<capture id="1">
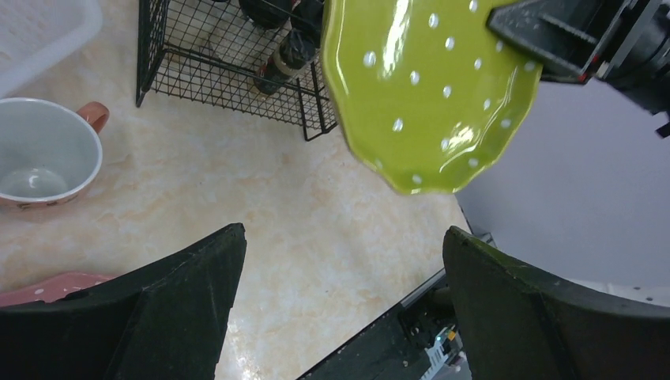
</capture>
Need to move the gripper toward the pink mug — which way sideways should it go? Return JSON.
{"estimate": "left"}
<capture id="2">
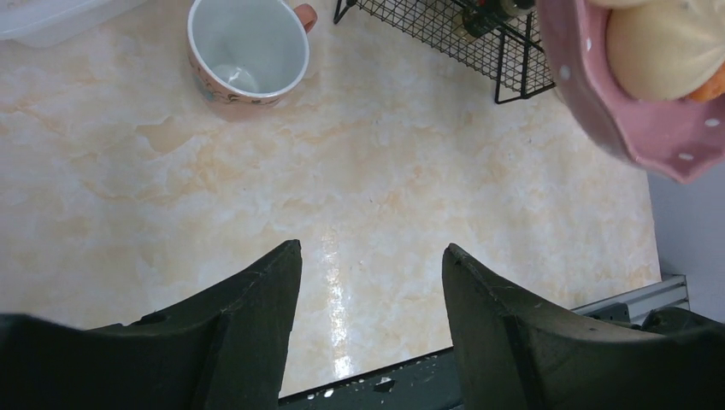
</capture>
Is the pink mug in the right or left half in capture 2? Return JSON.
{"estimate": "left"}
